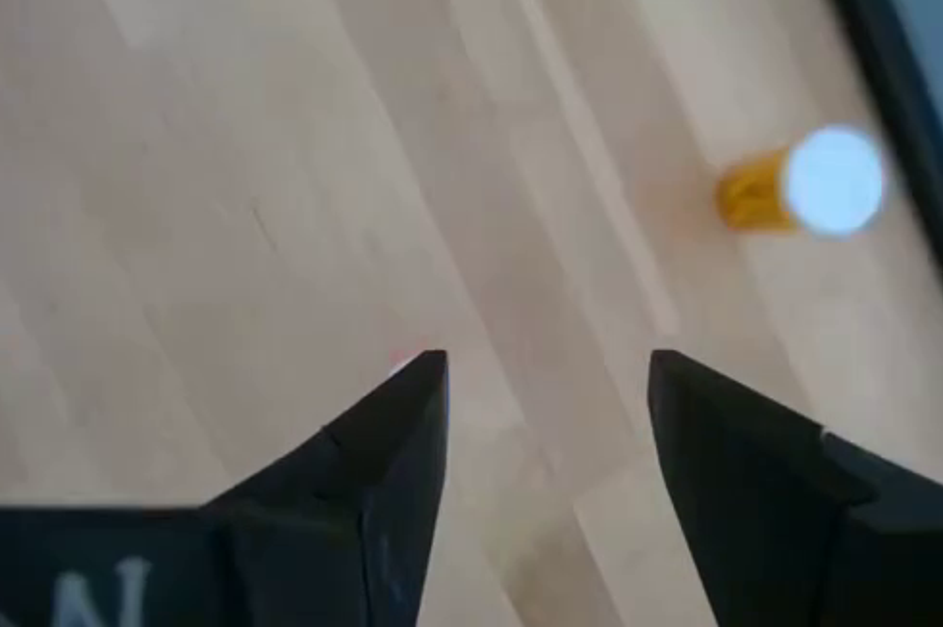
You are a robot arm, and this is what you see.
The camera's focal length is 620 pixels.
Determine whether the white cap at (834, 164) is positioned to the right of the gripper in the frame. yes
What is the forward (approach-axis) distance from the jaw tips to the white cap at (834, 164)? 167 mm
